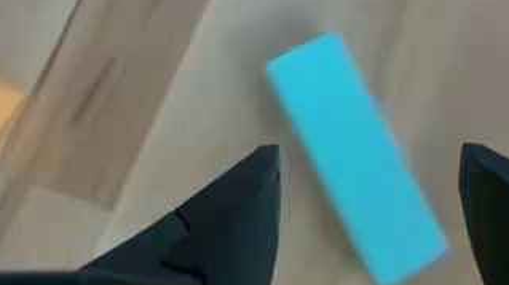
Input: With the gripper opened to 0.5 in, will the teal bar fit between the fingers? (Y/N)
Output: N
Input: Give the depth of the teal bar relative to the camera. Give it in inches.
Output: 7.2 in
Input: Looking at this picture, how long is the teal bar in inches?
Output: 3.6 in
